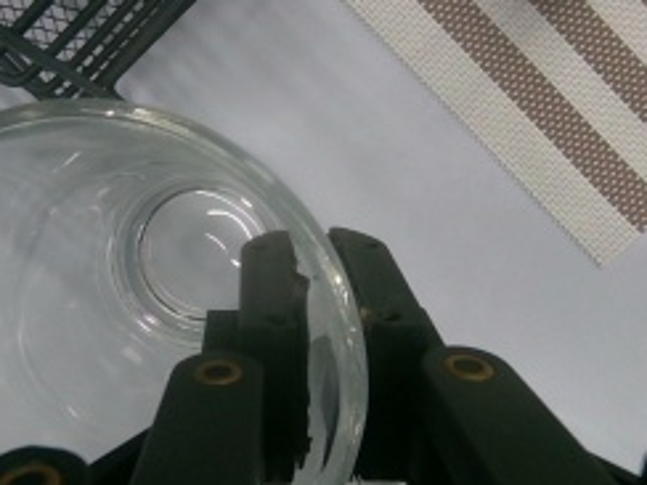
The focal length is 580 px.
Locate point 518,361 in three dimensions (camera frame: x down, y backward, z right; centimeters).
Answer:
(3.6, -18.5, 5.9)

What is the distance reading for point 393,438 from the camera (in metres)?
0.08

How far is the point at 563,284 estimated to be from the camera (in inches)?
7.23

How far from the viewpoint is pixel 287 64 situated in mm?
168

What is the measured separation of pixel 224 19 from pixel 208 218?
0.06 metres

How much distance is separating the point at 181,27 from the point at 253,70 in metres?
0.02

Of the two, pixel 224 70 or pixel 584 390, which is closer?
pixel 224 70

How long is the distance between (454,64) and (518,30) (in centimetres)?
2.1

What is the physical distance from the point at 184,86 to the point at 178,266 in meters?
0.05

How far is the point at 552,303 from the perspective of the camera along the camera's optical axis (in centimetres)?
18.4

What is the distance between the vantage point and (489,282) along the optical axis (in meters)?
0.18

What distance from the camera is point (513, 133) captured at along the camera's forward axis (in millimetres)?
176

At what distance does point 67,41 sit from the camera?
0.10m

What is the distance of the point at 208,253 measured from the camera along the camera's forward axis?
167 millimetres

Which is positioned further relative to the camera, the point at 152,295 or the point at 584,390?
the point at 584,390

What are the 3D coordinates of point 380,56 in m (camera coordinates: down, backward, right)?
(-0.054, -0.170, 0.016)

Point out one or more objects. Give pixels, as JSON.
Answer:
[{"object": "clear drinking glass", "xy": [91, 314]}]
